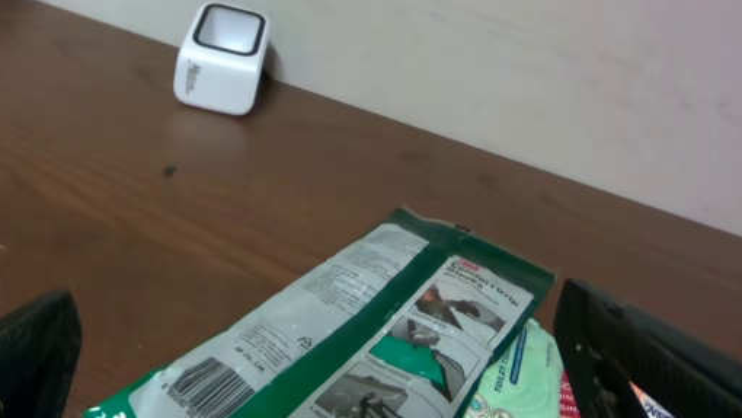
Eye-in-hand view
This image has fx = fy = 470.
Prompt: distance left right from fingers to the packet at (373, 342)?
Response: The left-right offset of the packet at (373, 342) with respect to the end effector is 36 millimetres to the right.

Prompt: Wrist camera view: which way, up or down, to aim the gripper at the packet at (373, 342)?
Response: In this camera frame, the fingers aim at the packet at (373, 342) once they move down.

Prompt: How far does the hand have to reach forward to get level with the packet at (373, 342)?
Response: Moving straight along its axis, the tool tip reaches the level of the packet at (373, 342) after 129 millimetres.

